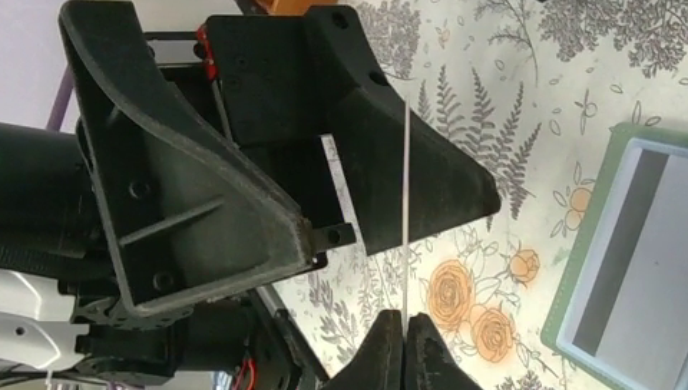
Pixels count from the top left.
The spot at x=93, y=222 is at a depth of 11.3 inches.
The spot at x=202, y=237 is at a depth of 7.2 inches.
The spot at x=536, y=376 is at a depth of 10.8 inches.
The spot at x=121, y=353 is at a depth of 18.2 inches.
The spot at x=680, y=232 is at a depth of 8.5 inches.
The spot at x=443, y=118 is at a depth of 14.6 inches.
